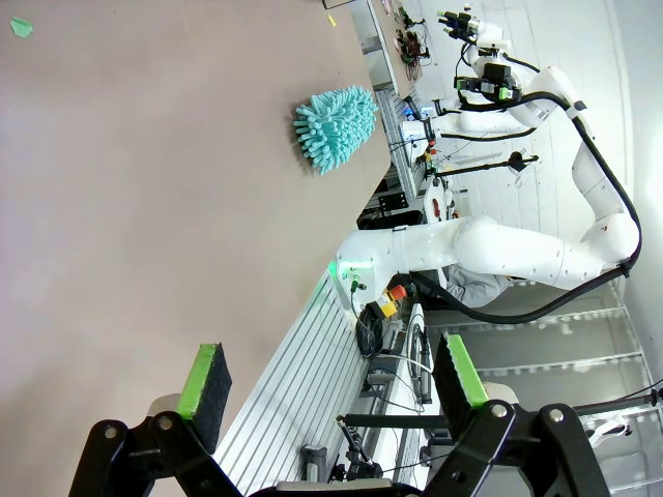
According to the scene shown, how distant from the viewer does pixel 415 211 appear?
6.928 feet

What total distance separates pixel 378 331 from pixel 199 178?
0.89 meters

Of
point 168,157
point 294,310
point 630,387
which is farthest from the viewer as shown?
point 630,387

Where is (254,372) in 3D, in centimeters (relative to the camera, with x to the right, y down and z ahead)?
(-8.0, 12.4, 37.5)

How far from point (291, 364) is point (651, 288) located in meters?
3.67

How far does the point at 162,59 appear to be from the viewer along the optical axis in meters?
0.29

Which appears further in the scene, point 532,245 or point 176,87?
point 532,245

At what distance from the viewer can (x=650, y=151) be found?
7.795 ft

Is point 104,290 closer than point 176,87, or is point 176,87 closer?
point 104,290

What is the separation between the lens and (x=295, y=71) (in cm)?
52.0

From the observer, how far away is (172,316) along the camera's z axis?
28.7 cm

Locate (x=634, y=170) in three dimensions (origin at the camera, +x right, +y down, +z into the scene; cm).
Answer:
(292.3, -80.7, 271.5)

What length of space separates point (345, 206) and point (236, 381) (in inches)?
14.84

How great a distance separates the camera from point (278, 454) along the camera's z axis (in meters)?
0.61

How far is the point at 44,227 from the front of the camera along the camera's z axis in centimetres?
19.0

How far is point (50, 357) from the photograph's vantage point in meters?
0.18

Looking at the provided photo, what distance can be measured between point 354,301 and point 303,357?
0.844 ft

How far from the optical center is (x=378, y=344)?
110.7 centimetres

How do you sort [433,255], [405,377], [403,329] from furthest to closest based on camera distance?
[403,329] > [405,377] > [433,255]

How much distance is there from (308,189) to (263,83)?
162 millimetres

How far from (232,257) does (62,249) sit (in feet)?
0.59

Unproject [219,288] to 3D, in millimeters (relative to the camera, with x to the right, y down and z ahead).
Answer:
(-105, 32, 342)

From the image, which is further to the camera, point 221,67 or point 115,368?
point 221,67
